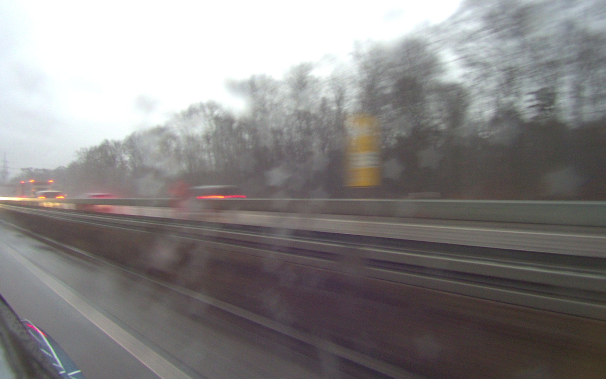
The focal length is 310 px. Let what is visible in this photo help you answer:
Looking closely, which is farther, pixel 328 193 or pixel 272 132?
pixel 272 132

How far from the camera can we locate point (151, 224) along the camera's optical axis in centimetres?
770

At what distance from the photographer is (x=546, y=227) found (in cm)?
259

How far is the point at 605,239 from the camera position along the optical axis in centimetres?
247

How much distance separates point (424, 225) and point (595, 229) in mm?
1287

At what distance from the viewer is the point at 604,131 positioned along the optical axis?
888 inches

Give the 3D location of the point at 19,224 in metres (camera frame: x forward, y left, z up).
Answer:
(14.79, 13.12, -1.65)

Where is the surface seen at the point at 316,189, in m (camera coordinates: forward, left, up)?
(4.07, -0.24, -0.01)

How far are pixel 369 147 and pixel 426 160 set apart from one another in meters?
12.6

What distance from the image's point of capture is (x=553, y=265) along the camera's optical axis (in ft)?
9.43

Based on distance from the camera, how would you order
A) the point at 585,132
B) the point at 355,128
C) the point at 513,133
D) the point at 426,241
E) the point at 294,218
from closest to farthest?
1. the point at 426,241
2. the point at 294,218
3. the point at 355,128
4. the point at 585,132
5. the point at 513,133

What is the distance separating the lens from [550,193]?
8.30ft

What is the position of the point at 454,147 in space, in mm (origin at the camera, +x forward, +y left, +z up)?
(53620, -26574, 6845)

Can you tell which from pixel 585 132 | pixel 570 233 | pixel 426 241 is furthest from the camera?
pixel 585 132

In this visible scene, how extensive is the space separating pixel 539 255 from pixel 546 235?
585 millimetres

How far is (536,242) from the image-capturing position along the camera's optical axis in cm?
300

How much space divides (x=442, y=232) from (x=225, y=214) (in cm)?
345

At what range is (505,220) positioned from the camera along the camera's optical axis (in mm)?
2761

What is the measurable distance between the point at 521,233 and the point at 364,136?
18798mm

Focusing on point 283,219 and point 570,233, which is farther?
point 283,219

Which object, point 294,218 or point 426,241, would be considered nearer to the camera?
point 426,241

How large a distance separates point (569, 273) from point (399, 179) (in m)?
1.59

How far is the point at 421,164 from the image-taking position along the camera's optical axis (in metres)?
38.8
